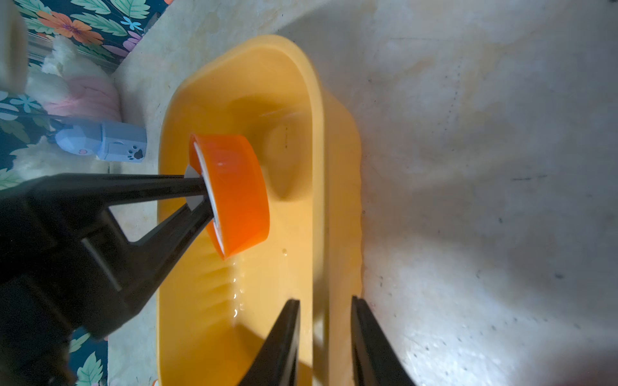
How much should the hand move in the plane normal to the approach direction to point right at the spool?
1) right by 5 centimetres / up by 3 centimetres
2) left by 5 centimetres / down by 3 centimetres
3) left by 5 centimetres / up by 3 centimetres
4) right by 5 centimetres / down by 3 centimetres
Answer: 3
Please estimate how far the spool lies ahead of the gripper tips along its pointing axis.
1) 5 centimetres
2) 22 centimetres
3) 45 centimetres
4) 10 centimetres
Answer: 1
